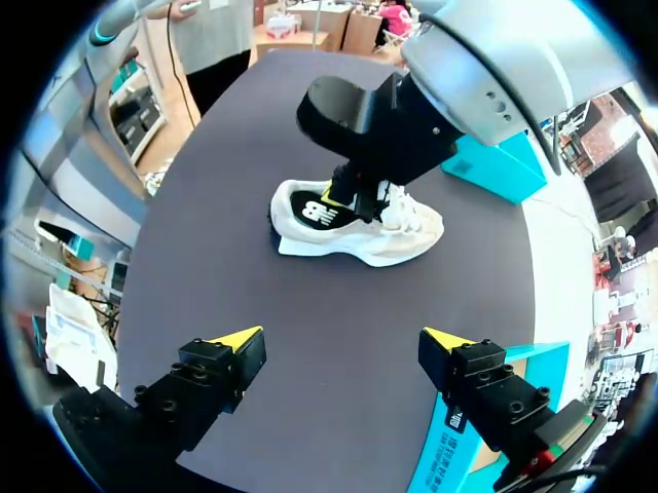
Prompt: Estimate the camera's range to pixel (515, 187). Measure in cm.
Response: Close to 43.2 centimeters.

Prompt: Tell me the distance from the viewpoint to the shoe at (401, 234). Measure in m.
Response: 0.311 meters.

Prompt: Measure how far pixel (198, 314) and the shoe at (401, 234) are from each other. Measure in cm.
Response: 34.9 centimeters or so.

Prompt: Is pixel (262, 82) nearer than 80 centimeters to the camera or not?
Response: Yes.

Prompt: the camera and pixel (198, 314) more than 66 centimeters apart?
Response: No.

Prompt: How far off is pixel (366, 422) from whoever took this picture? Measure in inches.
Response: I'd say 11.0 inches.

